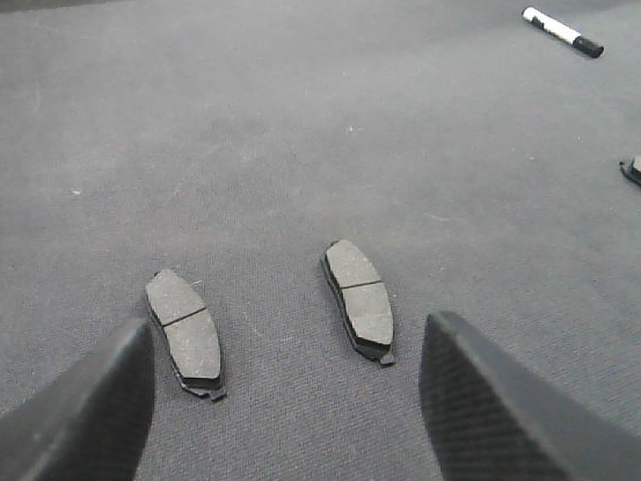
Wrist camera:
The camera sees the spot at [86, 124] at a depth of 58 centimetres.
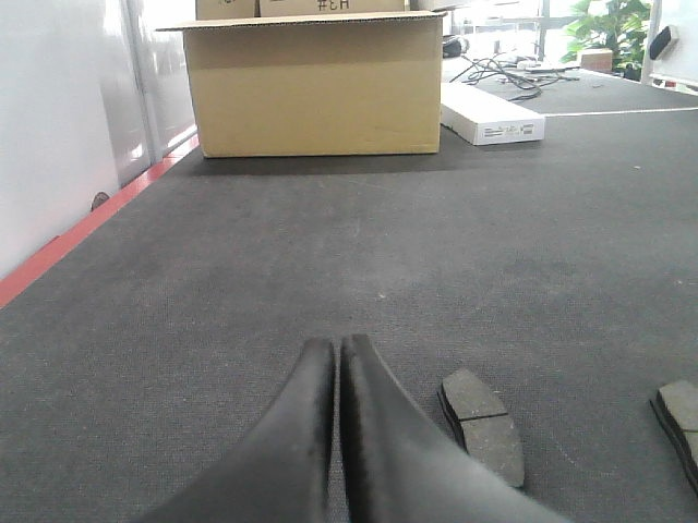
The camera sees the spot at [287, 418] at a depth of 8 centimetres.
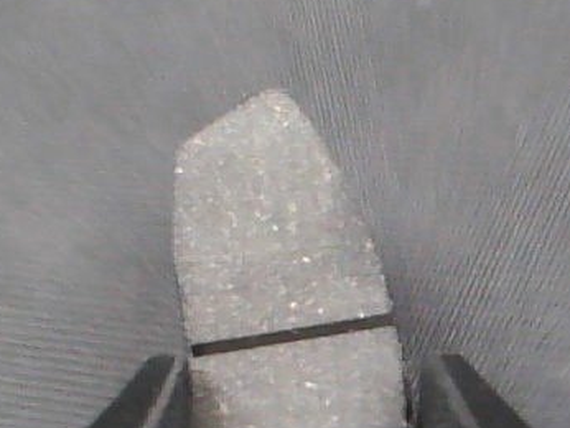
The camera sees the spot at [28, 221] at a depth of 22 centimetres.
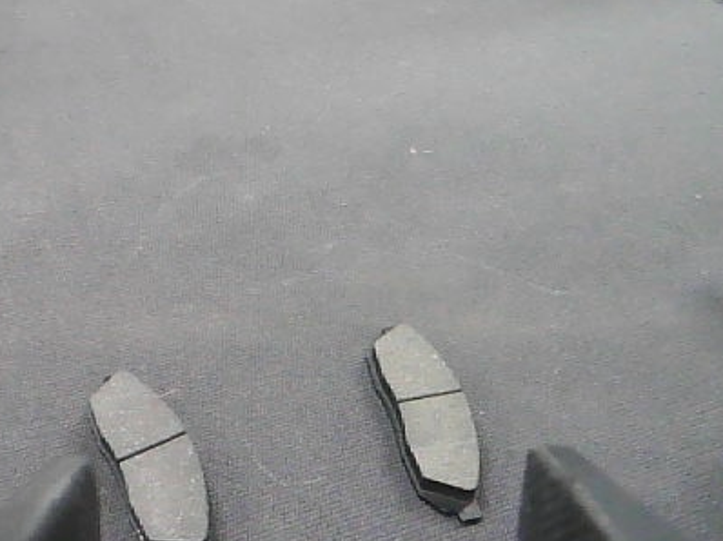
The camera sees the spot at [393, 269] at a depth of 51 centimetres.
